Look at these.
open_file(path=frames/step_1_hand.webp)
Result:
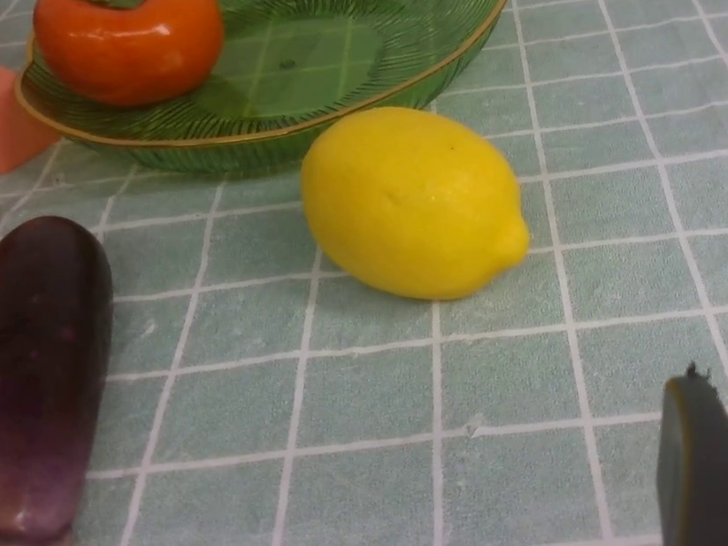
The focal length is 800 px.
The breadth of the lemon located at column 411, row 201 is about 77 mm.
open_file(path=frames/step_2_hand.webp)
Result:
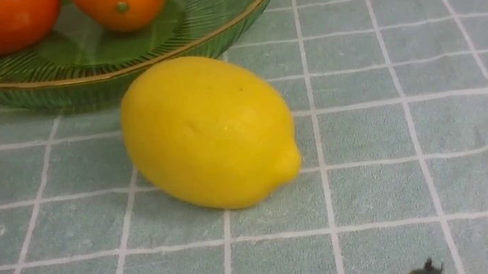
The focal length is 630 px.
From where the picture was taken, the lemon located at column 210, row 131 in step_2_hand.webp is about 261 mm away.
